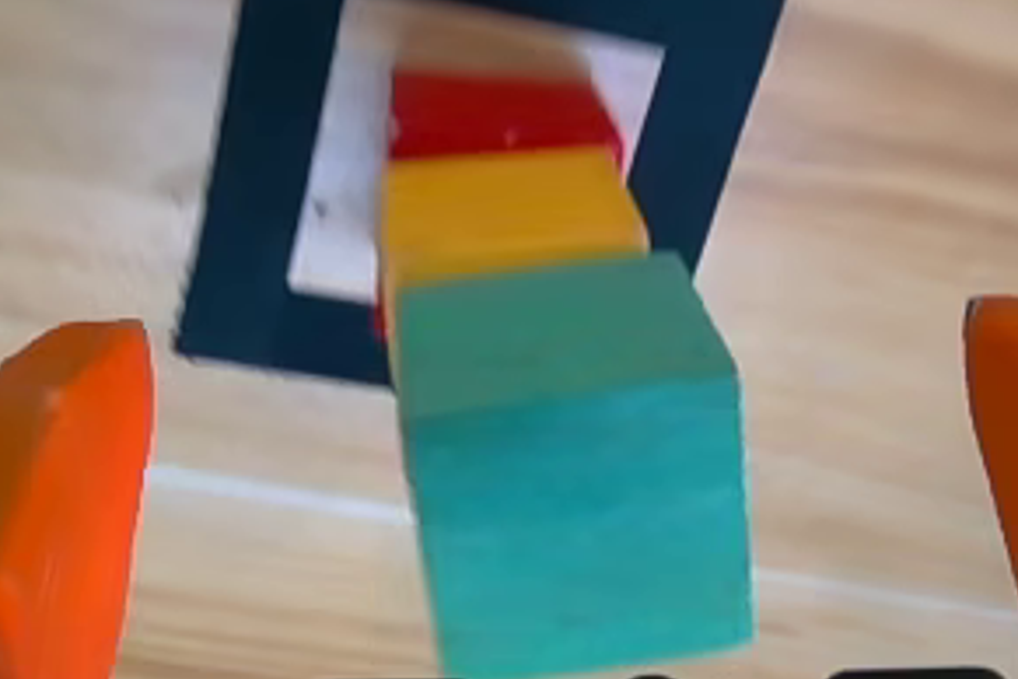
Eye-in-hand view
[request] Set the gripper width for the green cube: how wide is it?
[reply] roughly 1.5 in
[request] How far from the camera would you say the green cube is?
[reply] Close to 6.4 in.
